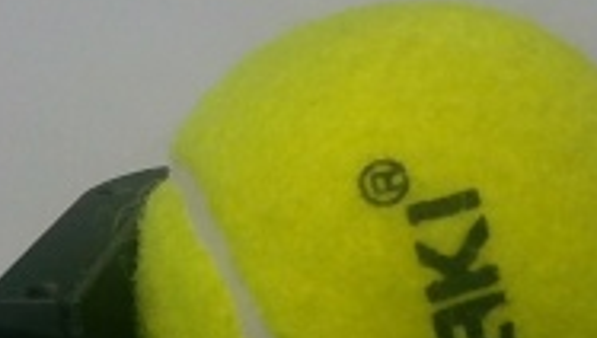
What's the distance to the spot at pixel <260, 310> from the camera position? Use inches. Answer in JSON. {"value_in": 2.0}
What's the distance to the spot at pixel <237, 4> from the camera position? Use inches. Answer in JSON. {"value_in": 9.6}
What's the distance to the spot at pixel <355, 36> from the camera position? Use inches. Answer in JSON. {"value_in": 2.3}
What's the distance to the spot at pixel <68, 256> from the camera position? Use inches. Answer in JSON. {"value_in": 3.0}
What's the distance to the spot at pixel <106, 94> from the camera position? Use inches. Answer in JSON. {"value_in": 9.3}
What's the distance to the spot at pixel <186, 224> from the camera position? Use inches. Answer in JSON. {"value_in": 2.3}
